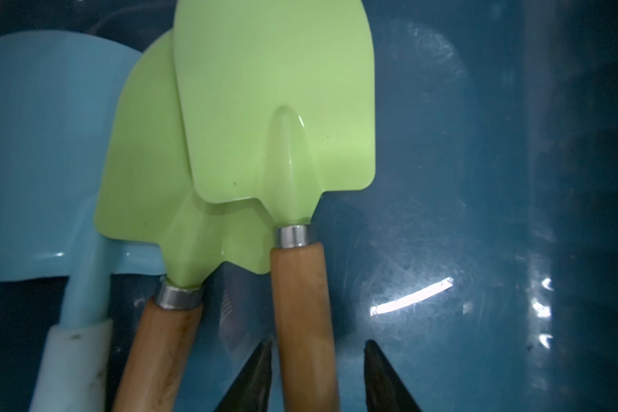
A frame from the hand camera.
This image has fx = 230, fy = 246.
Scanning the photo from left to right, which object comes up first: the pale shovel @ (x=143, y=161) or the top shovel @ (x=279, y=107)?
The pale shovel
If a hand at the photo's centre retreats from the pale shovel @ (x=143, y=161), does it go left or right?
Right
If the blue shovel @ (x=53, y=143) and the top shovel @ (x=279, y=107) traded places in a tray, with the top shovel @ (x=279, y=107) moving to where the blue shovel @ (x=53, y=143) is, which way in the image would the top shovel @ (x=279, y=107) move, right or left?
Left
